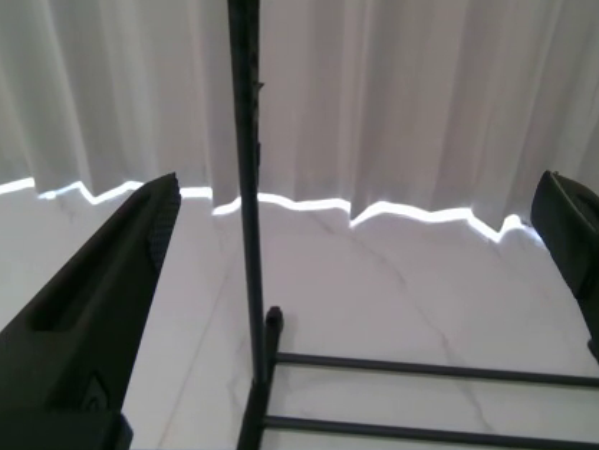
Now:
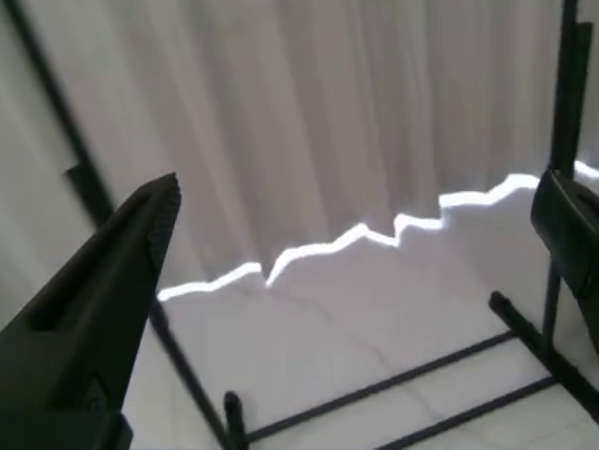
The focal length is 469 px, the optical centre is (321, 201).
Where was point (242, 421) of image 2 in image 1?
[278, 339]
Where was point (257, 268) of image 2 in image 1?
[347, 207]
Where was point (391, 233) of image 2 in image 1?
[496, 228]
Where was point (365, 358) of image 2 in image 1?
[426, 337]
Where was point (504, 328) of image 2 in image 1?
[598, 374]
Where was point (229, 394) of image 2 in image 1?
[274, 309]
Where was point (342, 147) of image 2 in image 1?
[485, 116]
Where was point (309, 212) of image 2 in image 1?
[421, 172]
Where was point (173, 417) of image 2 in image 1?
[213, 307]
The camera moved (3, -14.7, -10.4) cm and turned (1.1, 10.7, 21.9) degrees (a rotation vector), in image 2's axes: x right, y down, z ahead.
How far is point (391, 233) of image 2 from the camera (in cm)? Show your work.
In image 1: (496, 228)
Lens distortion: small
With the camera's turn undone = (496, 228) rotated by (-1.1, -10.7, -21.9) degrees = (403, 187)
Shift in y = 187 - 233 = -46 px
Pixels from centre = 187 - 201 = -14 px
Depth = (focal length * move down - pixels from centre * move ahead) / shift = (469 * (-14.7) - (-14) * (-10.4)) / (-46) = (-6894.3 - 145.6) / (-46) = -7039.9 / (-46) = 153.0 cm
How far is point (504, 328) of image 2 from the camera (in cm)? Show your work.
In image 1: (598, 374)
Lens distortion: small
With the camera's turn undone = (598, 374) rotated by (-1.1, -10.7, -21.9) degrees = (534, 277)
Shift in y = 277 - 328 = -51 px
Pixels from centre = 277 - 201 = 76 px
Depth = (focal length * move down - pixels from centre * move ahead) / shift = (469 * (-14.7) - 76 * (-10.4)) / (-51) = (-6894.3 - (-790.4)) / (-51) = -6103.9 / (-51) = 119.7 cm
